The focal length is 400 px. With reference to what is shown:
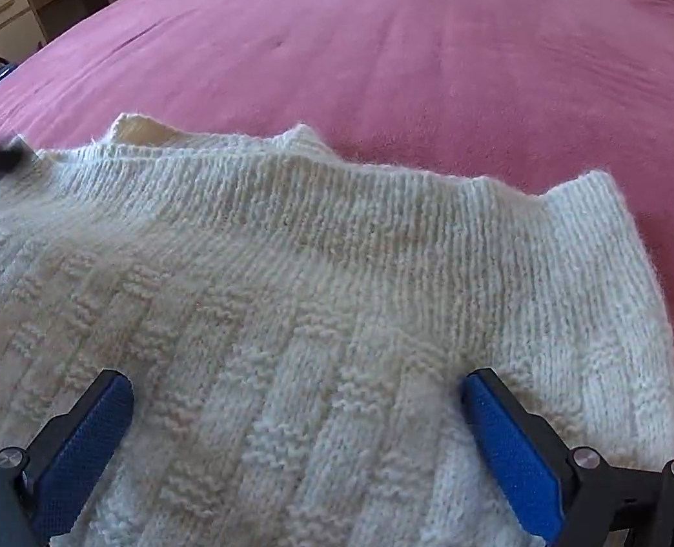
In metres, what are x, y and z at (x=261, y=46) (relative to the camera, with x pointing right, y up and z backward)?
(-0.070, 0.222, -0.342)

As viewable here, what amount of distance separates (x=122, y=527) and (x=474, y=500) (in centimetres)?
9.7

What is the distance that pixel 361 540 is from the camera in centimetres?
8.5

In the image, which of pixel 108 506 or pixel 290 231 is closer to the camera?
pixel 108 506

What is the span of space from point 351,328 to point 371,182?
6.4 cm

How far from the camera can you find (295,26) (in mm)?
368

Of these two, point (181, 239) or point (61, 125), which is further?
point (61, 125)

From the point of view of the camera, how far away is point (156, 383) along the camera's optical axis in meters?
0.104

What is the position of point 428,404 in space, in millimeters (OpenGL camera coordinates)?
(26, -36, -106)

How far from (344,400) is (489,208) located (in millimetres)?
90

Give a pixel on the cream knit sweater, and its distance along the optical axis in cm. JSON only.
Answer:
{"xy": [274, 295], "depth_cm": 12.2}

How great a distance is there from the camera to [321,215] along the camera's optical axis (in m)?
0.147

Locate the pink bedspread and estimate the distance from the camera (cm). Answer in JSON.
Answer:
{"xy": [429, 43], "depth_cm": 31.1}

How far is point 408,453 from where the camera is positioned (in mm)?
98

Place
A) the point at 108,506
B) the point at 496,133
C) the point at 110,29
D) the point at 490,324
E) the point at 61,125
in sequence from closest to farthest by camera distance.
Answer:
the point at 108,506
the point at 490,324
the point at 496,133
the point at 61,125
the point at 110,29

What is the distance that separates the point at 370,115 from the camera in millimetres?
245

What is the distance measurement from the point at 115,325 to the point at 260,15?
0.447 meters

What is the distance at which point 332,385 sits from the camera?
0.105 meters

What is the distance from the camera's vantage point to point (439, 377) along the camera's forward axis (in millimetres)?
111
